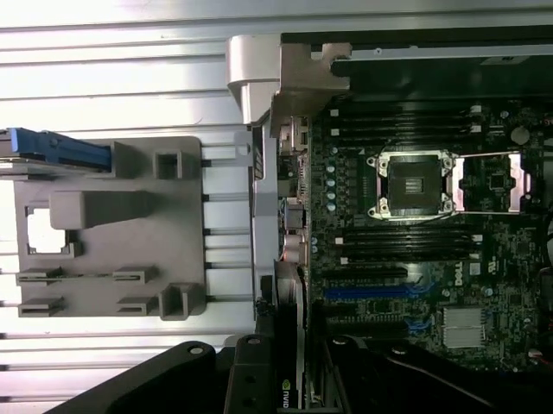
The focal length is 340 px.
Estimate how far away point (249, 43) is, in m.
0.219
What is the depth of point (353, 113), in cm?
36.3
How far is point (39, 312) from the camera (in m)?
0.375
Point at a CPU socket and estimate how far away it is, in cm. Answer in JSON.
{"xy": [413, 178], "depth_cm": 36.8}
